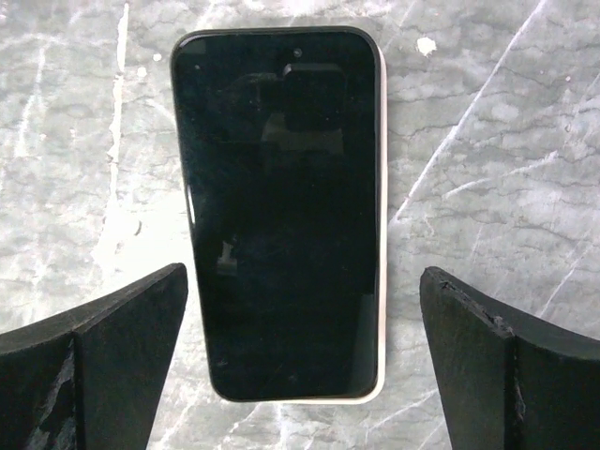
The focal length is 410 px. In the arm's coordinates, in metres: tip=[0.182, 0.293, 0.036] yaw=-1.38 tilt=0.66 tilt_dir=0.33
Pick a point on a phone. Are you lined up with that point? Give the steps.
Phone: pixel (280, 91)
Going straight down, the gripper lands at: (306, 268)
Error right in the picture ~ -0.008 m
Error up in the picture ~ 0.065 m
Picture right, in the arm's axes = (cos(yaw), sin(yaw)) = (cos(-1.38), sin(-1.38)) = (0.190, -0.982)
Picture up, in the arm's axes = (-sin(yaw), cos(yaw)) = (0.982, 0.190)
Move = error right * picture right + error up * picture up = -0.008 * (0.190, -0.982) + 0.065 * (0.982, 0.190) = (0.062, 0.020) m
Target = tip + move = (0.182, 0.293) + (0.062, 0.020) = (0.244, 0.313) m
Length of the move = sqrt(0.062**2 + 0.020**2) = 0.065 m
Lined up (within 0.02 m)? 0.065 >= 0.02, so no
